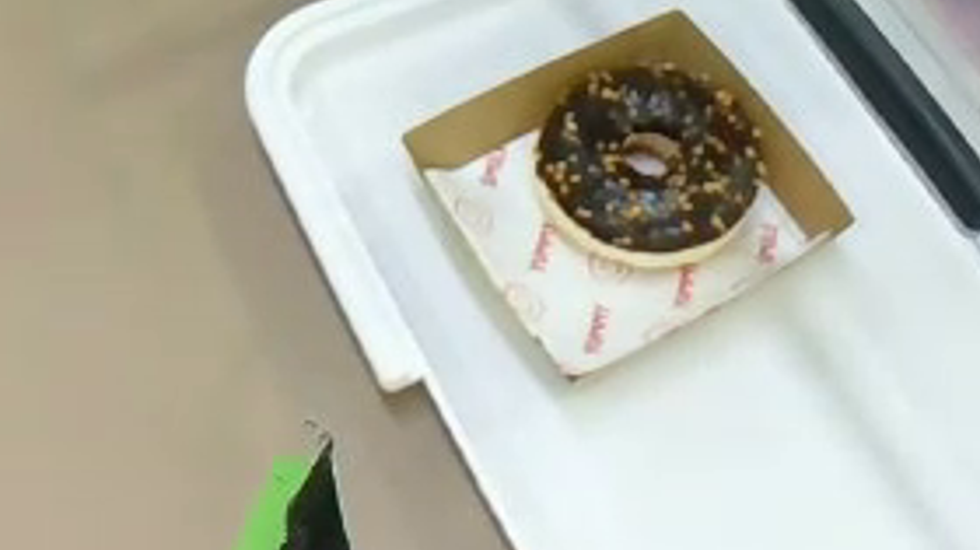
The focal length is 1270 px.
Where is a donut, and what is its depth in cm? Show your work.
Position in the image: (645, 155)
Edges: (551, 116), (746, 213)
Size in pixels = √((746 − 551)² + (213 − 116)²) = 218 px
Actual size ≈ 9.0 cm
Distance from the camera = focal length × actual size ÷ size in pixels = 1270 × 9.0 ÷ 218 = 52.4 cm
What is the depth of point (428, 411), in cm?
47.9
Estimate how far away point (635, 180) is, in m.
0.52
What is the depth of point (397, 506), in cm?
45.6
